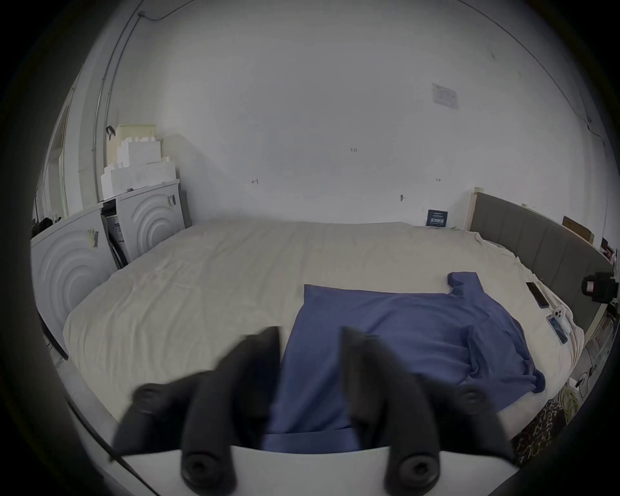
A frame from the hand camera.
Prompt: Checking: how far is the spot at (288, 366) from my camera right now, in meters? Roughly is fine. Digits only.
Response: 0.30

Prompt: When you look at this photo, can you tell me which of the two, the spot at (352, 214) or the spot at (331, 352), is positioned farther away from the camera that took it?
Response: spot at (352, 214)

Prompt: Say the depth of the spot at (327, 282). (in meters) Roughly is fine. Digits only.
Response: 0.54

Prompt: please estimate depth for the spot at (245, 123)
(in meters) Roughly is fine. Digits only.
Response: 0.98

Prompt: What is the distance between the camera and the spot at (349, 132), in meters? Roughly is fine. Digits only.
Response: 0.96

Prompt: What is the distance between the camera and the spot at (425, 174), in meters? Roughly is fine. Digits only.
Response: 1.00

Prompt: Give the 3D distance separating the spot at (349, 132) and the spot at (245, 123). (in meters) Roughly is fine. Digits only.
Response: 0.68

